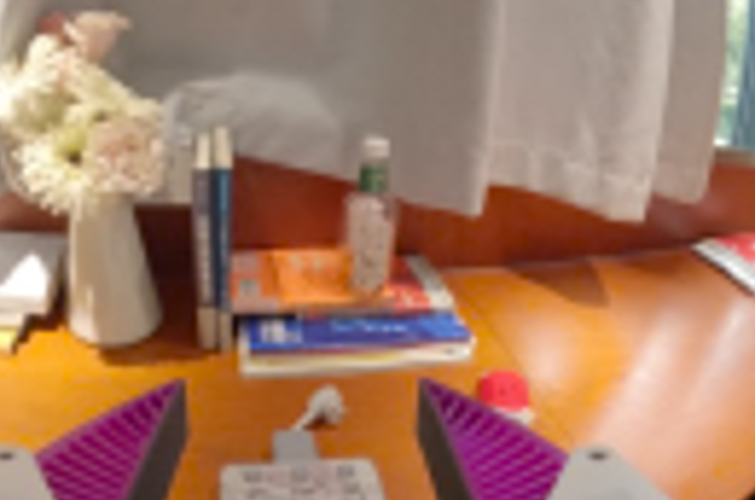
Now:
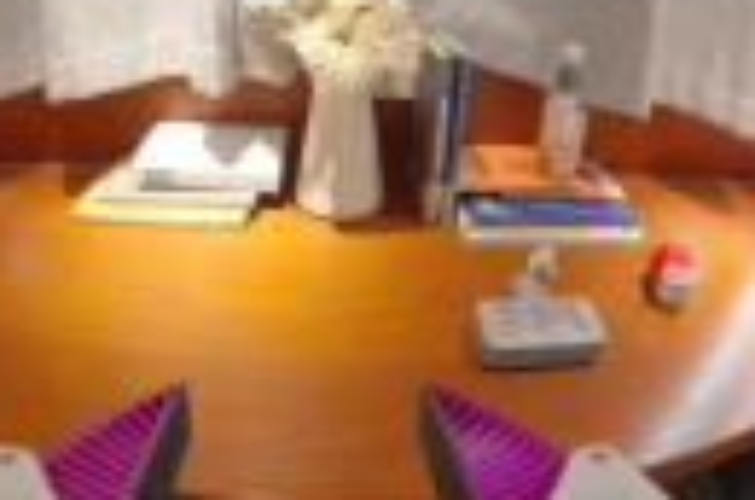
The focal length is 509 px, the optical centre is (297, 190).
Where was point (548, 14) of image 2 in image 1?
[357, 97]
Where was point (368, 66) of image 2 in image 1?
[95, 191]
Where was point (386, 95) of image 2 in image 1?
[158, 203]
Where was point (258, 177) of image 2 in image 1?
[23, 298]
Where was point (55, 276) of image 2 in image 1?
out of view
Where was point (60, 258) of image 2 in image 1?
out of view
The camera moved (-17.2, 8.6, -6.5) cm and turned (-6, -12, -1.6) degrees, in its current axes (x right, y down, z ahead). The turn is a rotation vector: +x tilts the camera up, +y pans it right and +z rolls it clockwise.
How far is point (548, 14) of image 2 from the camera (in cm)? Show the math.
Match in image 1: (357, 97)
Lens distortion: too large to triangulate
Estimated depth ~ 70.3 cm
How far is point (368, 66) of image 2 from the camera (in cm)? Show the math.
Match in image 1: (95, 191)
Lens distortion: too large to triangulate
Estimated depth ~ 55.9 cm
